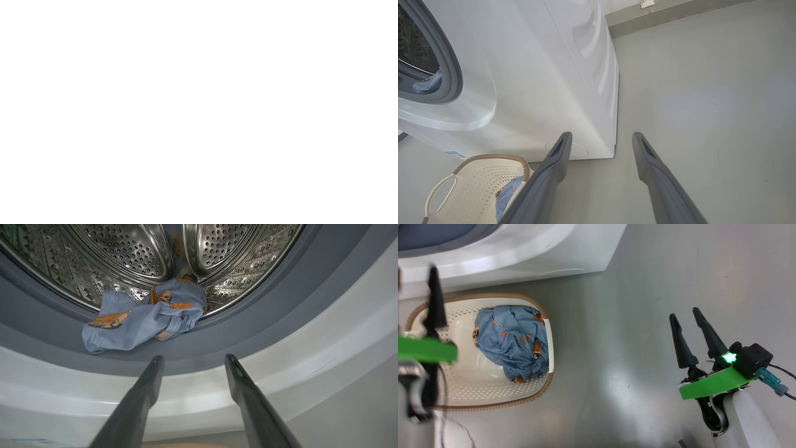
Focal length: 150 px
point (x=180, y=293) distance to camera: 30.5cm
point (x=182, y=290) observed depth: 31.0cm
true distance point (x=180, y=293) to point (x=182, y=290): 0.8cm
